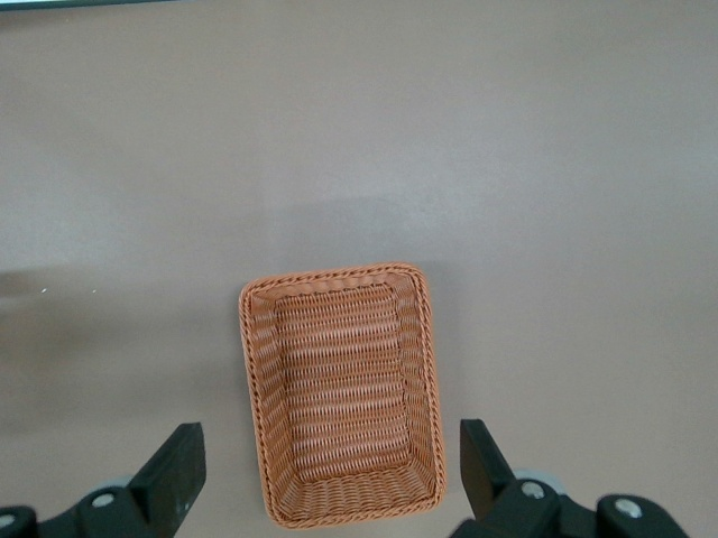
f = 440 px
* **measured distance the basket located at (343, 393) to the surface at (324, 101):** 411 millimetres
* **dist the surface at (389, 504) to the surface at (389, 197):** 420 millimetres
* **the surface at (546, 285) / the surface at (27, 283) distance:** 736 millimetres
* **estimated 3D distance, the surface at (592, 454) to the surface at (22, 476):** 833 millimetres
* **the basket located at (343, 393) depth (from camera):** 619 millimetres
